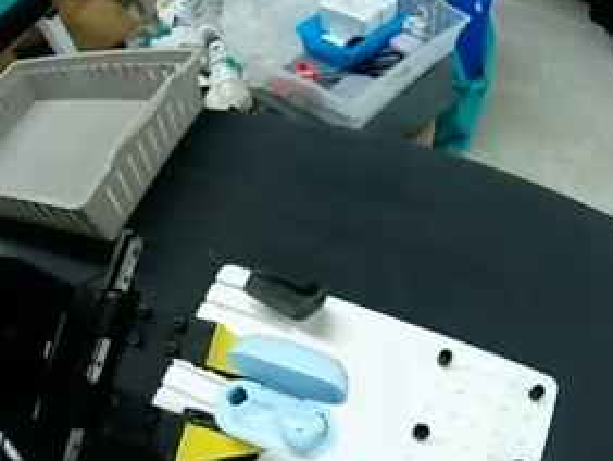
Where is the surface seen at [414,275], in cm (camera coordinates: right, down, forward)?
(9.3, 3.5, 38.7)

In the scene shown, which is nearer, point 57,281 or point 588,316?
point 57,281

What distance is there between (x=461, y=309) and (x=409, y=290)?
4.7cm

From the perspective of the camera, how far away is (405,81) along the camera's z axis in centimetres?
72.5

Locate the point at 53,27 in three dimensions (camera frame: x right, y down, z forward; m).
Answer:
(-0.760, -0.716, 1.229)

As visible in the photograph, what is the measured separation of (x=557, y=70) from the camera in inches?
73.23

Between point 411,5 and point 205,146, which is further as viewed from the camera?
point 411,5

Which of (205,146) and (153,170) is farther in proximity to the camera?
(205,146)

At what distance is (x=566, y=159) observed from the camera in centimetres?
151.9

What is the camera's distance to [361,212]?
43.1 cm

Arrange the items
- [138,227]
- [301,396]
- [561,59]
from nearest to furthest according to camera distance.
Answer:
[301,396] < [138,227] < [561,59]

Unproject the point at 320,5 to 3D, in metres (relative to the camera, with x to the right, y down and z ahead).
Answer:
(0.037, -0.394, 0.730)

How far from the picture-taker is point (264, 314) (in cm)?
36.6

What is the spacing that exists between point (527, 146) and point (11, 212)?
1.616 metres

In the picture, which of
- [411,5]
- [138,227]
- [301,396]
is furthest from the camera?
[411,5]

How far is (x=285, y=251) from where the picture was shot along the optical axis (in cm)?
41.0

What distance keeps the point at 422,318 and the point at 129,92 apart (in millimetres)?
467

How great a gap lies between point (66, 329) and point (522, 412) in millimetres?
317

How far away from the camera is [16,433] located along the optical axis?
12.64 inches

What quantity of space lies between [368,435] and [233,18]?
2.973ft

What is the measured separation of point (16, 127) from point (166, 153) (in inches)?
12.32

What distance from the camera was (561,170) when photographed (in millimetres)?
1487

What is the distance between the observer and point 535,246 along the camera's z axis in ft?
1.306
